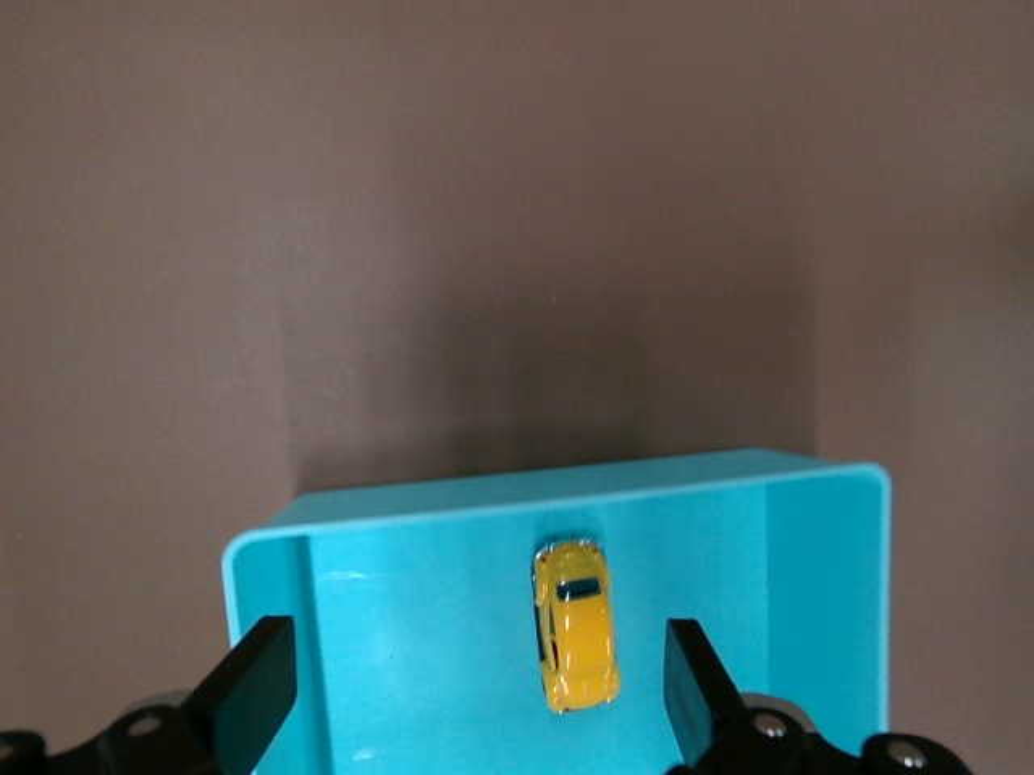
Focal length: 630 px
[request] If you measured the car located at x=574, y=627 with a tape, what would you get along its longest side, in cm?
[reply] The span of the car located at x=574, y=627 along its longest direction is 10.0 centimetres.
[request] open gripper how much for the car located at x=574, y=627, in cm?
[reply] In reality, the car located at x=574, y=627 is 4.6 centimetres wide.
